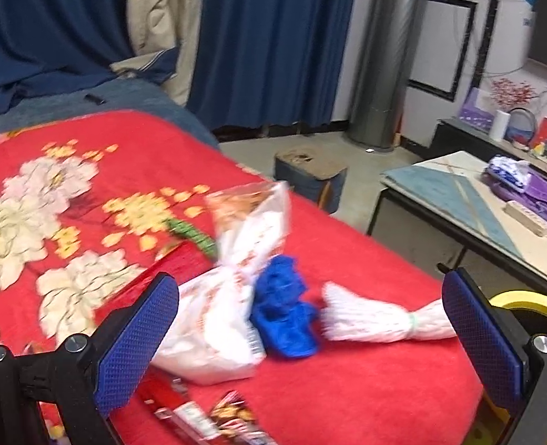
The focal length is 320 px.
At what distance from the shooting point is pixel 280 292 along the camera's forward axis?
0.681 feet

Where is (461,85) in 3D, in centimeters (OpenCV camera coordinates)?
(138.2, -99.3, 194.6)

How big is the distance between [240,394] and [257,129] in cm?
214.4

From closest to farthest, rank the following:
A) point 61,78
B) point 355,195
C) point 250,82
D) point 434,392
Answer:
point 434,392, point 61,78, point 355,195, point 250,82

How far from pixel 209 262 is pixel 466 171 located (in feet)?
3.755

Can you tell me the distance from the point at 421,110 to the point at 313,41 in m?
1.033

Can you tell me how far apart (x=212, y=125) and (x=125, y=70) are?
72.9cm

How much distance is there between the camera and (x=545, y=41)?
1.256 metres

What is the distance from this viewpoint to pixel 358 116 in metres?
2.342

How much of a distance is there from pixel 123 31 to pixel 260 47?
0.845 m

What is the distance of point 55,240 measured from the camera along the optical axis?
0.895 ft

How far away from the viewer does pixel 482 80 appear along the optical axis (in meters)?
1.791

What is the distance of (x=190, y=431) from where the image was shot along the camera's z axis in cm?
14.3

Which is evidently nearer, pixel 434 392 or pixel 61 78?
pixel 434 392

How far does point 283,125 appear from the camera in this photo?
228.5cm

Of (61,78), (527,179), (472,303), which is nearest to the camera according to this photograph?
(472,303)

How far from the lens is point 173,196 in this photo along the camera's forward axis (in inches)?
14.78

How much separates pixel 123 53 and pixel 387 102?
1.833 metres

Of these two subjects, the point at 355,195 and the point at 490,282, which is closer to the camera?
the point at 490,282

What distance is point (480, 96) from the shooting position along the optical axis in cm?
181.7

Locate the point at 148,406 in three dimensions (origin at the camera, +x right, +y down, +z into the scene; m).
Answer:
(-0.078, 0.113, 0.164)

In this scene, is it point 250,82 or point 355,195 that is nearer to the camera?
point 355,195

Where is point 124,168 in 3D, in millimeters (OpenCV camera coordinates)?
(-209, -70, 413)
